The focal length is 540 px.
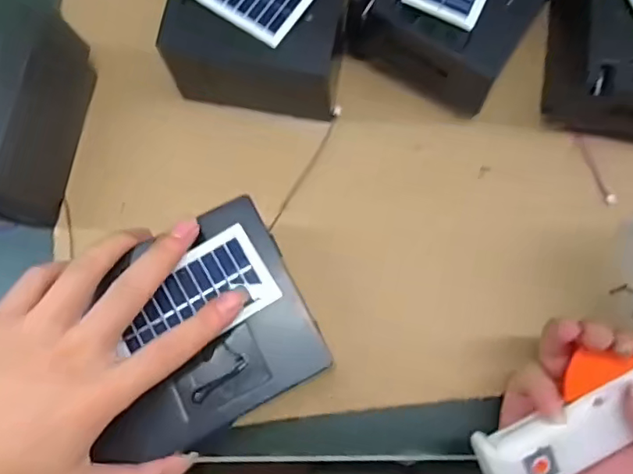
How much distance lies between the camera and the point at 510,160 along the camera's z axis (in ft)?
1.392

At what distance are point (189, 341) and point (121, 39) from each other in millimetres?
259

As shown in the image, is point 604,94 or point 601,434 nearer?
point 601,434

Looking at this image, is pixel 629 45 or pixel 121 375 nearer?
pixel 121 375

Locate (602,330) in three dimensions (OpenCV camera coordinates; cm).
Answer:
(16.3, 5.4, 29.8)

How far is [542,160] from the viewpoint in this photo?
40.8 cm

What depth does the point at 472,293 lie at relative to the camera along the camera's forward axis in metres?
0.436

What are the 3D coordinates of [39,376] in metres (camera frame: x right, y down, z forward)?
(-0.130, 0.066, 0.265)

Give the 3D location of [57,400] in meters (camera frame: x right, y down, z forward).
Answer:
(-0.122, 0.077, 0.266)

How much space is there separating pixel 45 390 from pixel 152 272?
0.252 ft

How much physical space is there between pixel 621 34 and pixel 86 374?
0.386 metres

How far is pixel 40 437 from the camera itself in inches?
10.30

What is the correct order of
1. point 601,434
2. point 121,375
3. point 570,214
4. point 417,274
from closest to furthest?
point 121,375
point 601,434
point 570,214
point 417,274

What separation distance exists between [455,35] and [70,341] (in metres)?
0.298

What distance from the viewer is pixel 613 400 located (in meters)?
0.307

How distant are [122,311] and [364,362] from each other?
240 millimetres

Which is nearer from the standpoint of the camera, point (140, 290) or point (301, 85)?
point (140, 290)

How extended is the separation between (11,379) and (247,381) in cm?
11.4

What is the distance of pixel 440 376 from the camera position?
438 mm

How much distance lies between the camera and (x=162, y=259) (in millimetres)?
310

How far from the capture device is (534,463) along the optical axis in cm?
30.6

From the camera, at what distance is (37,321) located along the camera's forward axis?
0.918 feet

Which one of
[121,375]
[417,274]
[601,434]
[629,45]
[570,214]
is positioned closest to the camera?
[121,375]
